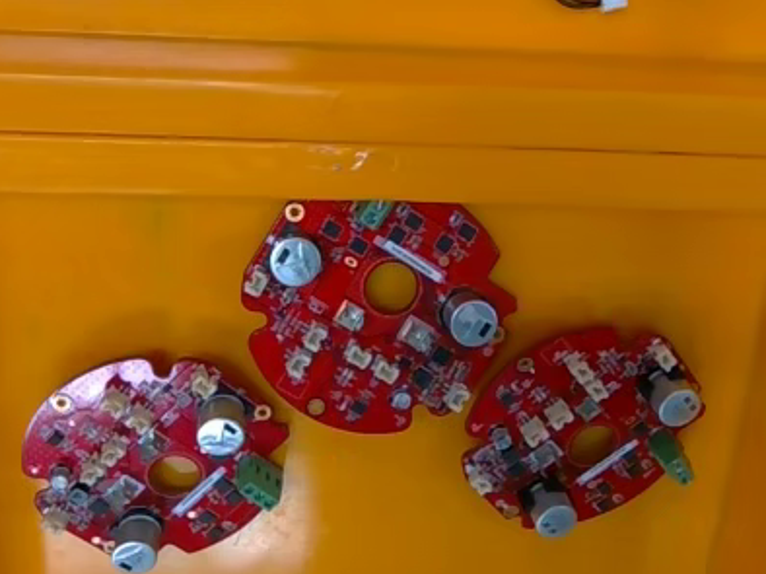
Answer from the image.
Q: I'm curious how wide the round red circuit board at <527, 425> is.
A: 3.5 in
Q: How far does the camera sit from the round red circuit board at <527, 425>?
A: 11.0 in
